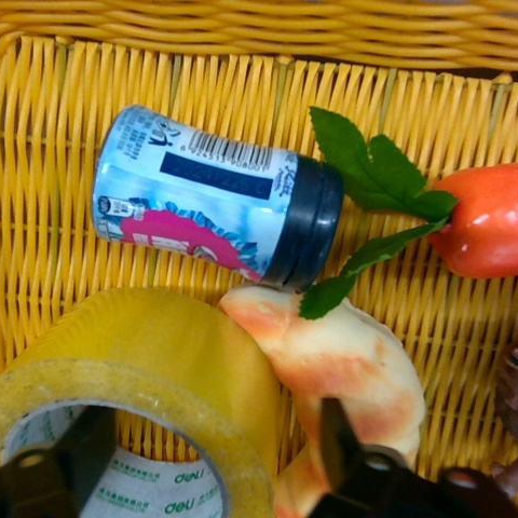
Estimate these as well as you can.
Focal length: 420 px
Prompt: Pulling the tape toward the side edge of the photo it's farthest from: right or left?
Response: right

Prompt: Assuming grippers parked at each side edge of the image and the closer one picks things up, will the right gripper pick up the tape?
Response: no

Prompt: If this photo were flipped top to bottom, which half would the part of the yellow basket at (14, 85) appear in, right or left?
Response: left

